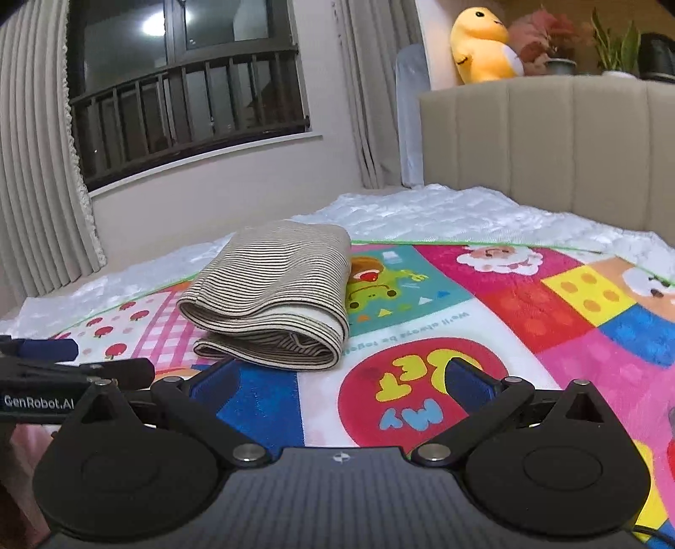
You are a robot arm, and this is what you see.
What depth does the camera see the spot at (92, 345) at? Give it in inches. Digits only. 11.4
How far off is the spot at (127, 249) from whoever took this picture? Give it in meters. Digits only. 1.291
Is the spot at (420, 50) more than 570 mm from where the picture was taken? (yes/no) Yes.
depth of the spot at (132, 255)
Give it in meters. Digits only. 1.309
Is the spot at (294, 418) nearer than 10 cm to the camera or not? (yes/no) No.
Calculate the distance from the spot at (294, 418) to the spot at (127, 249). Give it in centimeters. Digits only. 151.1
